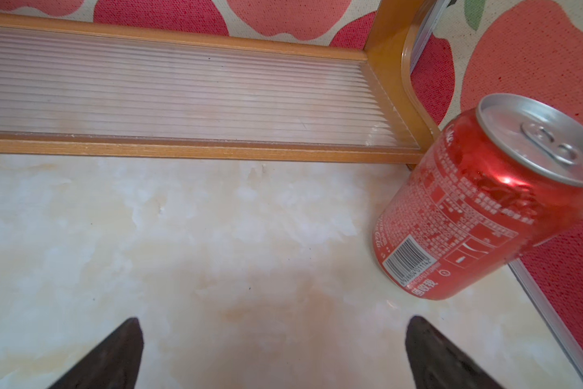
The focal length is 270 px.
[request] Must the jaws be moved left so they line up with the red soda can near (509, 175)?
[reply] No.
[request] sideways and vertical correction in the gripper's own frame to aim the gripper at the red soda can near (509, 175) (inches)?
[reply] Right by 4.0 inches; up by 1.5 inches.
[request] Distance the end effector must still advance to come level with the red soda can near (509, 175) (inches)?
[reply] 1.7 inches.
